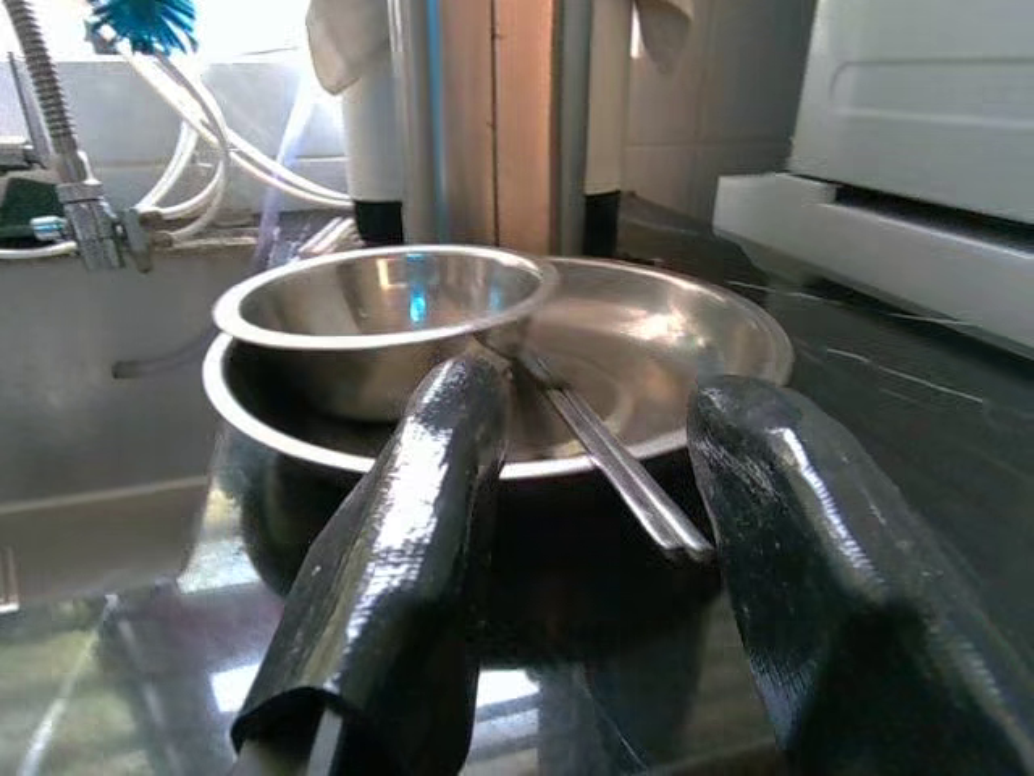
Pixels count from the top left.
(1) Judging by the image, how wide do you think the smaller steel bowl at pixel (353, 324) is? Use a full sentence.
Solution: The smaller steel bowl at pixel (353, 324) has a width of 9.3 centimeters.
(2) How far is the smaller steel bowl at pixel (353, 324) from where the picture was taken? Use a full sentence.
Solution: The range from the camera to the smaller steel bowl at pixel (353, 324) is 26.0 centimeters.
